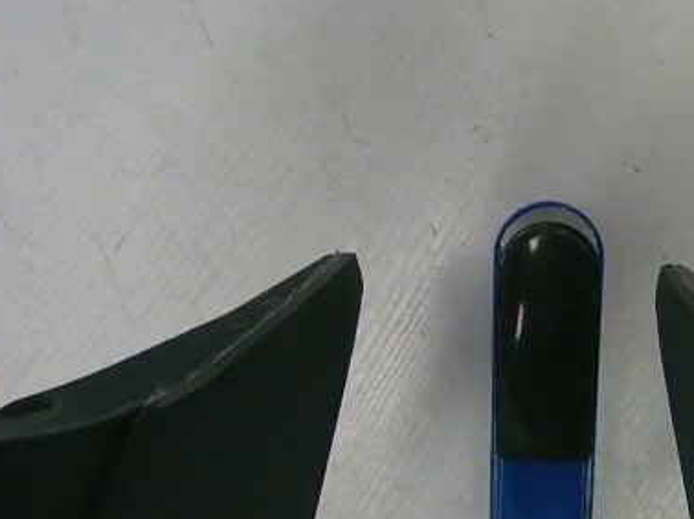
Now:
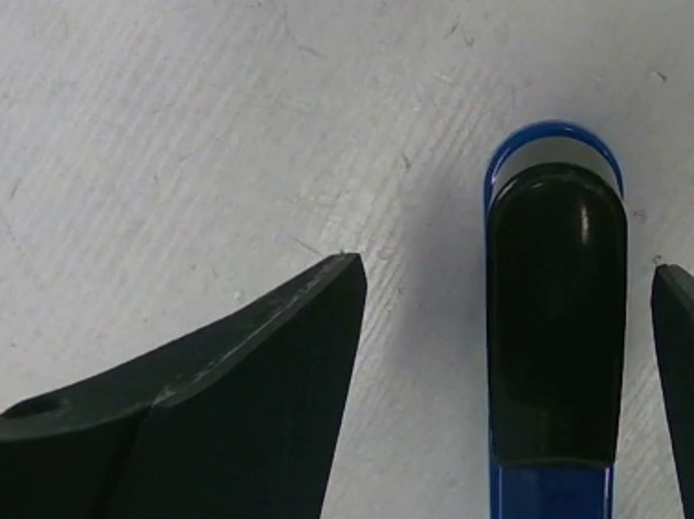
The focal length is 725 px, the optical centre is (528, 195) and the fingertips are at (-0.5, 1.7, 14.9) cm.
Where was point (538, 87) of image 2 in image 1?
[539, 175]
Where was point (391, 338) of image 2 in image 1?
[414, 374]
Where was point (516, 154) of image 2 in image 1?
[520, 220]
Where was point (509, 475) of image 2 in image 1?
[507, 465]
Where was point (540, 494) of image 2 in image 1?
[533, 483]
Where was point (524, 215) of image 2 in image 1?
[523, 259]
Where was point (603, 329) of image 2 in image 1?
[582, 344]
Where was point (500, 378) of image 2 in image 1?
[506, 382]
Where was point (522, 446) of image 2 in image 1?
[518, 440]
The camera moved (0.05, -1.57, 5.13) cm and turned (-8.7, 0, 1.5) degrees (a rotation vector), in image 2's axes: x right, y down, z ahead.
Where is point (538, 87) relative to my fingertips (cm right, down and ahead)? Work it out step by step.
Same point in image 1: (539, 175)
Lens distortion: small
With the camera's turn undone = (539, 175) rotated by (8.7, 0, -1.5) degrees = (537, 63)
Disparity in y = 63 - 87 = -24 px
Pixels from centre = 63 - 195 = -132 px
Depth = (focal length * move down - pixels from centre * move ahead) / disparity = (725 * (-1.57) - (-132) * 5.13) / (-24) = (-1138.25 - (-677.16)) / (-24) = -461.09 / (-24) = 19.2 cm
Right of the camera = (x - centre x) * depth / focal length = (538 - 528) * 19.2 / 725 = 0.3 cm
Down from the camera = (y - centre y) * depth / focal length = (87 - 195) * 19.2 / 725 = -2.9 cm
Offset = (right, down, depth) - fingertips = (0.3, -2.9, 19.2) - (-0.5, 1.7, 14.9) = (0.8, -4.6, 4.3) cm
Between the fingers? no
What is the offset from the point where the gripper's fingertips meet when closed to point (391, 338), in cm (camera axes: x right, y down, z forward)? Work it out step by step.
Same point in image 1: (414, 374)
Lens distortion: small
With the camera's turn undone = (414, 374) rotated by (8.7, 0, -1.5) degrees = (420, 263)
Disparity in y = 263 - 338 = -75 px
Pixels from centre = 263 - 195 = 68 px
Depth = (focal length * move down - pixels from centre * move ahead) / disparity = (725 * (-1.57) - 68 * 5.13) / (-75) = (-1138.25 - 348.84) / (-75) = -1487.09 / (-75) = 19.8 cm
Right of the camera = (x - centre x) * depth / focal length = (391 - 528) * 19.8 / 725 = -3.7 cm
Down from the camera = (y - centre y) * depth / focal length = (338 - 195) * 19.8 / 725 = 3.9 cm
Offset = (right, down, depth) - fingertips = (-3.7, 3.9, 19.8) - (-0.5, 1.7, 14.9) = (-3.2, 2.2, 4.9) cm
Between the fingers? no
